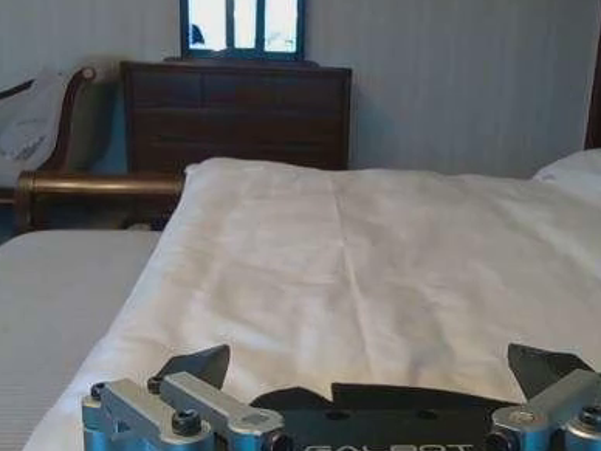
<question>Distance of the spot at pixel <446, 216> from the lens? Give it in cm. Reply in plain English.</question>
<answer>Roughly 120 centimetres from the viewpoint.</answer>
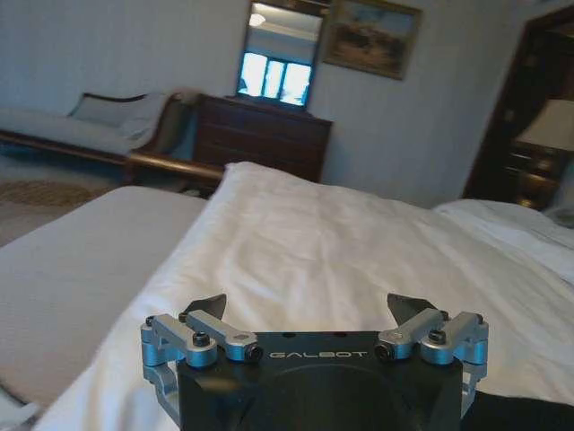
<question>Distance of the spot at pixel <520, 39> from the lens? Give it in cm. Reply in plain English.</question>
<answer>Roughly 319 centimetres from the viewpoint.</answer>
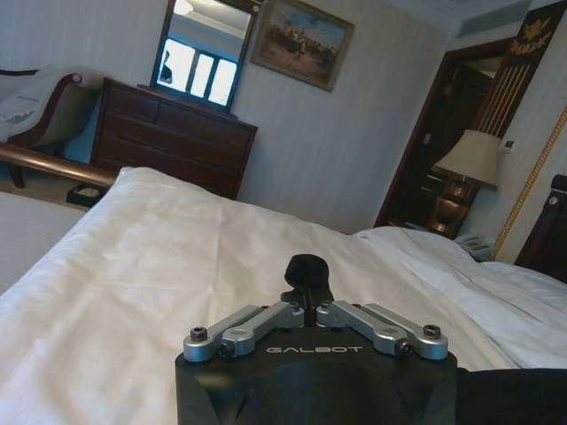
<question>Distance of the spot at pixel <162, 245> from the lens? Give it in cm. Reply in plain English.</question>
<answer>Roughly 78 centimetres from the viewpoint.</answer>
